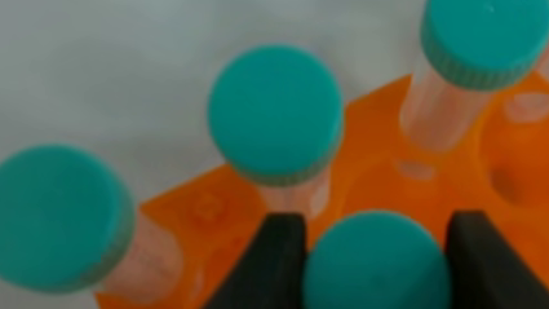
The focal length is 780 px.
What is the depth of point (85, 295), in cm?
20.1
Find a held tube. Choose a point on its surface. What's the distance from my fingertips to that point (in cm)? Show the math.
Where the fingertips would meet: pixel (377, 268), depth ≈ 12.4 cm
Held tube: pixel (375, 288), depth ≈ 10.9 cm
Forward = object depth - fingertip depth = 10.9 - 12.4 = -1.5 cm
Right of the fingertips ≈ -0.1 cm
Down from the fingertips ≈ -0.1 cm
Total distance = √(forward² + right² + down²) = √((-1.5)² + (-0.1)² + (-0.1)²) = 1.5 cm
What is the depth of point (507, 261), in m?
0.10
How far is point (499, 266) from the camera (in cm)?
10.1
